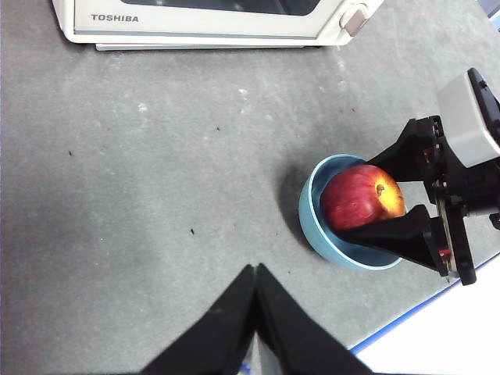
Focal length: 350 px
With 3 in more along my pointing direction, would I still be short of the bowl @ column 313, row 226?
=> yes
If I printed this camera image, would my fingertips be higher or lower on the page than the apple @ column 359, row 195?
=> The fingertips are lower in the camera image.
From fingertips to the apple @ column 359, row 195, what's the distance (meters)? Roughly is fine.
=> The apple @ column 359, row 195 is 0.23 m away.
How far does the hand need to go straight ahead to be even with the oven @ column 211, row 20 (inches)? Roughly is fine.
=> Close to 12 in.
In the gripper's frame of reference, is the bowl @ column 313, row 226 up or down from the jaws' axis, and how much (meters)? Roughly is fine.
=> It's 0.08 m down.
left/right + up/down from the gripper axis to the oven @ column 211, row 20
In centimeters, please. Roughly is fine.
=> The gripper should go 5 cm to the left and 10 cm up.
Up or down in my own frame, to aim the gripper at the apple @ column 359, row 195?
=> It's down in the gripper's frame.
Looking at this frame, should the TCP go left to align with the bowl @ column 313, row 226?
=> no
